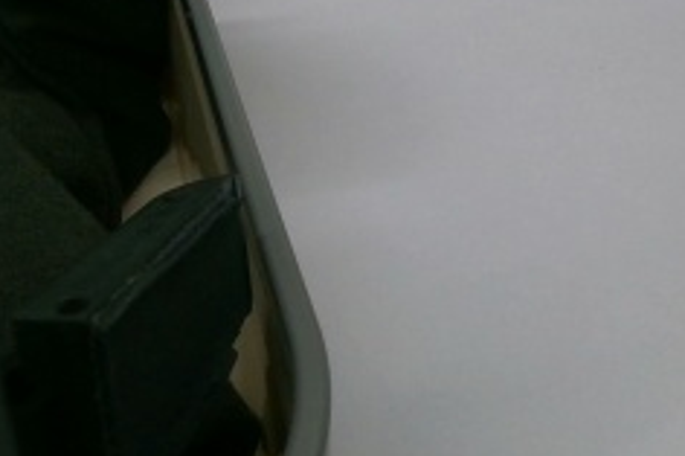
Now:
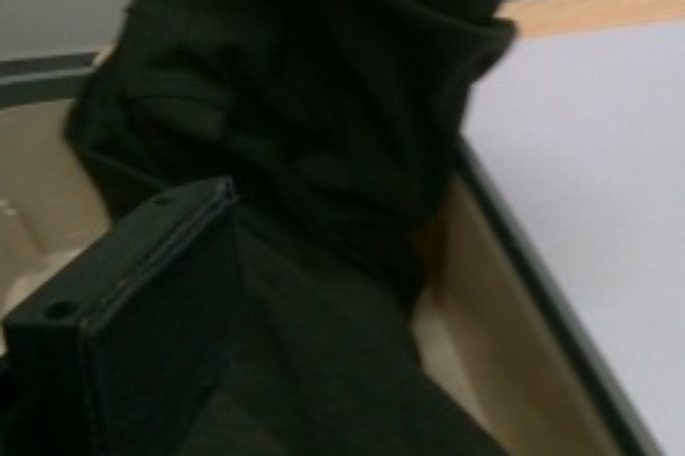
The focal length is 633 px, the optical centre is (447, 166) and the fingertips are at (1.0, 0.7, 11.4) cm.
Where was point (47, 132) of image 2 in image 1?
out of view
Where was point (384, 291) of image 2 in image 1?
[90, 135]
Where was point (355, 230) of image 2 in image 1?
[45, 50]
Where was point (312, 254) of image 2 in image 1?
out of view
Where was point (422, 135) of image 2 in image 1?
out of view
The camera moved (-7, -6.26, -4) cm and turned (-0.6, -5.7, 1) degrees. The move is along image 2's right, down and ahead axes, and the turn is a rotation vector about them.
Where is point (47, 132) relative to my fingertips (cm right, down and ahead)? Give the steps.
Match in image 1: out of view, so can't triangulate
Depth by eye ≈ 24.7 cm
Right of the camera ≈ -15.8 cm
Down from the camera ≈ -1.3 cm
From the fingertips = (right, down, depth) - fingertips = (-15.8, -1.3, 24.7) - (1.0, 0.7, 11.4) = (-16.8, -2.0, 13.3) cm
Between the fingers? no
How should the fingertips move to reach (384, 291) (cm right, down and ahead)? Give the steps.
Match in image 1: (90, 135)
Lens distortion: small
With the camera's turn undone = (90, 135) rotated by (0.6, 5.7, -1) degrees = (168, 135)
Shift in x = 168 - 384 = -216 px
Pixels from centre = 168 - 447 = -279 px
Depth = (focal length * move right - pixels from centre * move ahead) / shift = (633 * (-7) - (-279) * (-4)) / (-216) = (-4431 - 1116) / (-216) = -5547 / (-216) = 25.7 cm
Right of the camera = (x - centre x) * depth / focal length = (384 - 447) * 25.7 / 633 = -2.6 cm
Down from the camera = (y - centre y) * depth / focal length = (291 - 166) * 25.7 / 633 = 5.1 cm
From the fingertips = (right, down, depth) - fingertips = (-2.6, 5.1, 25.7) - (1.0, 0.7, 11.4) = (-3.6, 4.4, 14.3) cm
Between the fingers? no
